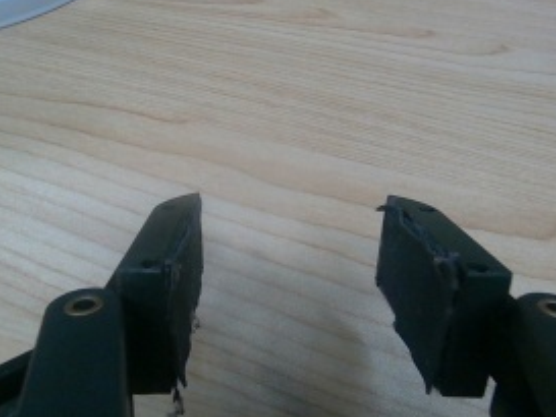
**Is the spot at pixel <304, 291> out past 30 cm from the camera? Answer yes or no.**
No.

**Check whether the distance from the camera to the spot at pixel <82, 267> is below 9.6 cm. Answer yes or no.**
No.

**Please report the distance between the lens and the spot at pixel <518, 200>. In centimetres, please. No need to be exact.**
The camera is 15 cm from the spot at pixel <518, 200>.

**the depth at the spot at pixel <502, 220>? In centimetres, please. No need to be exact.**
It's roughly 15 cm from the lens.

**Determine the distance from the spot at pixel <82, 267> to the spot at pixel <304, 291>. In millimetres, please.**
About 63 mm, straight-line.

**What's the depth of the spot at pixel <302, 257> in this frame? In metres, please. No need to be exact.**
It's roughly 0.13 m from the lens.

